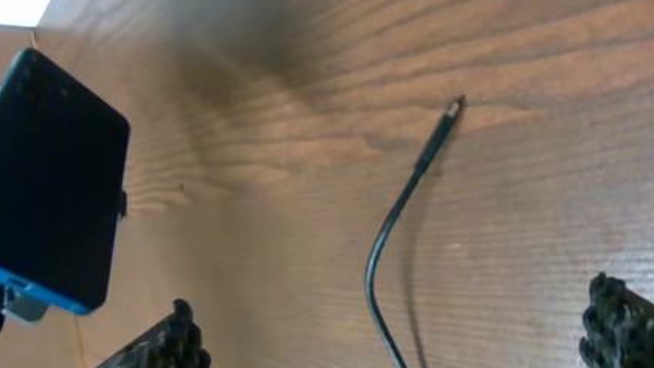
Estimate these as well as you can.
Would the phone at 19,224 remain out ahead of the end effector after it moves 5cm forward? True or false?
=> True
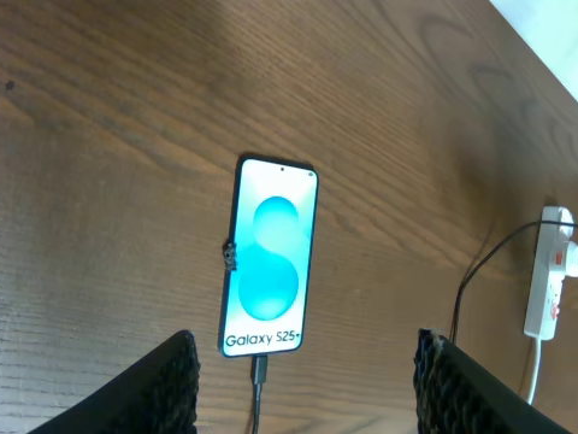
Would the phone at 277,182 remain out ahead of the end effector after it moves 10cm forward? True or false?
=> True
